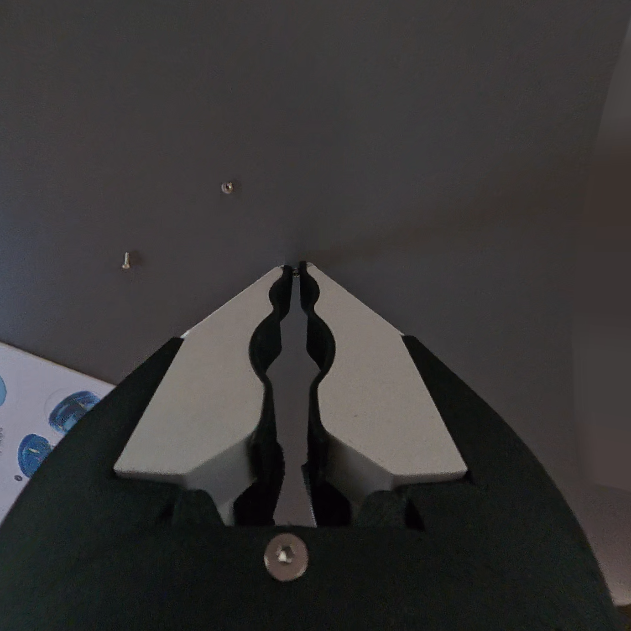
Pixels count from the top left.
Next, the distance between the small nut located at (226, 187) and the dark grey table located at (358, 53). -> 2.6 in
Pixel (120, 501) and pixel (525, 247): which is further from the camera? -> pixel (525, 247)
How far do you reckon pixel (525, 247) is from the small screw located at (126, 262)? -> 6.6 in
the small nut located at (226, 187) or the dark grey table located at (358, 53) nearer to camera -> the dark grey table
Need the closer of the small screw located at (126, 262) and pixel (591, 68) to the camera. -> pixel (591, 68)
